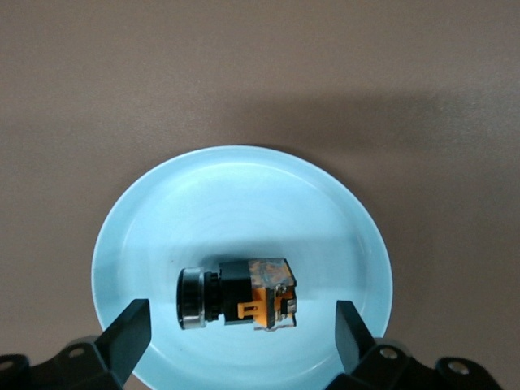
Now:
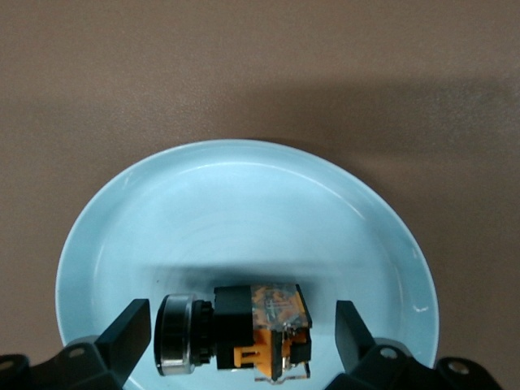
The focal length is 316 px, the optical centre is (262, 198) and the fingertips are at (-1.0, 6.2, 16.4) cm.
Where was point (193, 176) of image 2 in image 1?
[201, 175]
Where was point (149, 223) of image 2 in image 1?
[165, 213]
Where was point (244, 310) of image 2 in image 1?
[244, 277]
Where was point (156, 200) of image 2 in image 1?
[171, 195]
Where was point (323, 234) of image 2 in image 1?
[305, 218]
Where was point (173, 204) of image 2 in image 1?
[184, 198]
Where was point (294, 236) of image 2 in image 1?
[282, 220]
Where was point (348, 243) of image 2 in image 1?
[325, 225]
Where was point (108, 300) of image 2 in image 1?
[132, 277]
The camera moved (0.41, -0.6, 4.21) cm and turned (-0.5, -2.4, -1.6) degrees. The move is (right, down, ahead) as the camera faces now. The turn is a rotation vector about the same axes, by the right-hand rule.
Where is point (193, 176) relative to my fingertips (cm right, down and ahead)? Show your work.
Same point in image 1: (201, 175)
Lens distortion: small
With the camera's turn undone = (201, 175) rotated by (0.5, 2.4, 1.6) degrees = (215, 171)
Disparity in x = 215 - 193 = 22 px
Pixels from centre = 215 - 262 = -47 px
Depth = (focal length × move right - pixels from centre × move ahead) / disparity = (316 × 0.41 - (-47) × 4.21) / 22 = (129.56 - (-197.87)) / 22 = 327.43 / 22 = 14.9 cm
Right of the camera = (x - centre x) × depth / focal length = (193 - 262) × 14.9 / 316 = -3.3 cm
Down from the camera = (y - centre y) × depth / focal length = (176 - 198) × 14.9 / 316 = -1.0 cm
Offset = (right, down, depth) - fingertips = (-3.3, -1.0, 14.9) - (-1.0, 6.2, 16.4) = (-2.3, -7.2, -1.5) cm
Between the fingers? no
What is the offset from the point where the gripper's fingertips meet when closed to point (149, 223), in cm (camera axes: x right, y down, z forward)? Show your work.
Same point in image 1: (165, 213)
Lens distortion: small
With the camera's turn undone = (165, 213) rotated by (0.5, 2.4, 1.6) degrees = (179, 208)
Disparity in x = 179 - 149 = 30 px
Pixels from centre = 179 - 262 = -83 px
Depth = (focal length × move right - pixels from centre × move ahead) / disparity = (316 × 0.41 - (-83) × 4.21) / 30 = (129.56 - (-349.43)) / 30 = 478.99 / 30 = 16.0 cm
Right of the camera = (x - centre x) × depth / focal length = (149 - 262) × 16.0 / 316 = -5.7 cm
Down from the camera = (y - centre y) × depth / focal length = (223 - 198) × 16.0 / 316 = 1.3 cm
Offset = (right, down, depth) - fingertips = (-5.7, 1.3, 16.0) - (-1.0, 6.2, 16.4) = (-4.7, -4.9, -0.4) cm
Between the fingers? no
